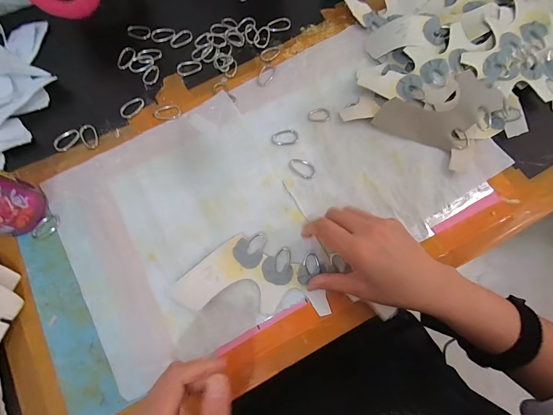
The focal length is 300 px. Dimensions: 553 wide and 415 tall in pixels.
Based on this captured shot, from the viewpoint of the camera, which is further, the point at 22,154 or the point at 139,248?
the point at 22,154

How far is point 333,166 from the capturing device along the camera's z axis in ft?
1.22

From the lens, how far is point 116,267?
34.5 cm

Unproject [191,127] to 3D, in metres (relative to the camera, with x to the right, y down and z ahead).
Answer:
(-0.108, -0.102, 0.387)

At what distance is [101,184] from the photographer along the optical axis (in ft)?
1.22

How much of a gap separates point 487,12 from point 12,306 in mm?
665

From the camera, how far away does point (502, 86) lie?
15.03 inches

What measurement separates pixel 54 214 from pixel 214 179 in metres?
0.19

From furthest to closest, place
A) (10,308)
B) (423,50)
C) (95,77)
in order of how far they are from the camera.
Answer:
1. (95,77)
2. (423,50)
3. (10,308)

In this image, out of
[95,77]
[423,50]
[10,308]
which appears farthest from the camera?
[95,77]

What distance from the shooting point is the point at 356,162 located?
374 mm

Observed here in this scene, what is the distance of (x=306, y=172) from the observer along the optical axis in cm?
37.1

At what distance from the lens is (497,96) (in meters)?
0.35

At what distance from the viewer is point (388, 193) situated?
36.5 cm

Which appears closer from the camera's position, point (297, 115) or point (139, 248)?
point (139, 248)

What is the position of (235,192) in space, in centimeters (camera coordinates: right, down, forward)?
(-5.0, -1.8, 36.3)

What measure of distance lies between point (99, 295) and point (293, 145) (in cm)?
28.3

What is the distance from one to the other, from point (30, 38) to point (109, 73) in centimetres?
12.5

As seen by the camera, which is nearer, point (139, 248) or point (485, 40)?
point (139, 248)

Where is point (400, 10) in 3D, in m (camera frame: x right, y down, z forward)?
(0.172, -0.275, 0.422)

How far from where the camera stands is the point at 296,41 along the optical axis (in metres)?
0.42

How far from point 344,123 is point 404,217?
0.448 feet

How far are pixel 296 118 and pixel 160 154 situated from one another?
0.18 meters
